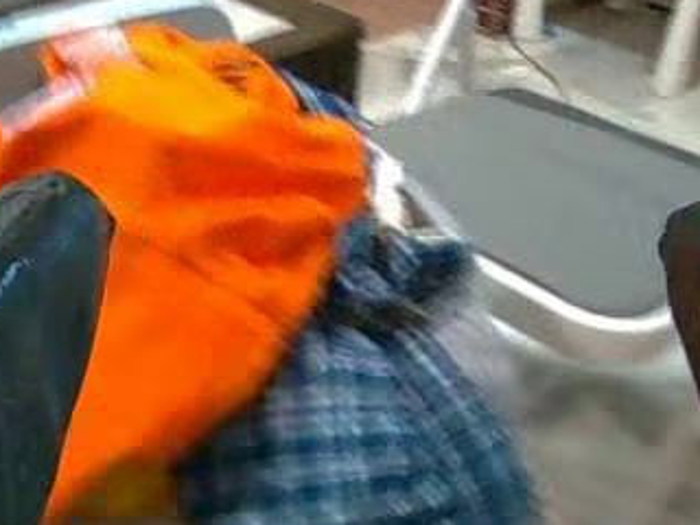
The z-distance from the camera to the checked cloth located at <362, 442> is 322 millimetres.
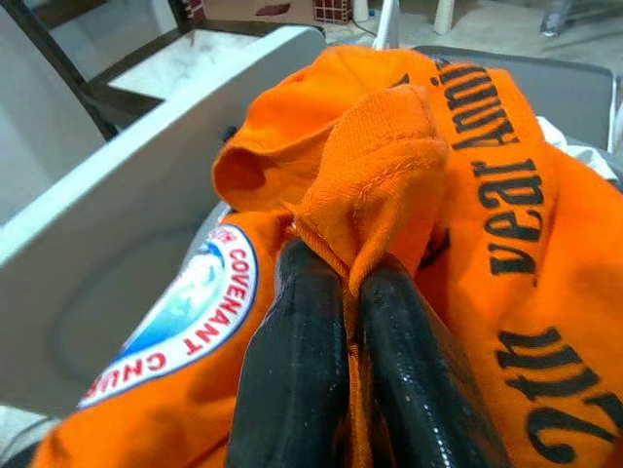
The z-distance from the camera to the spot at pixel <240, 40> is 860 millimetres.
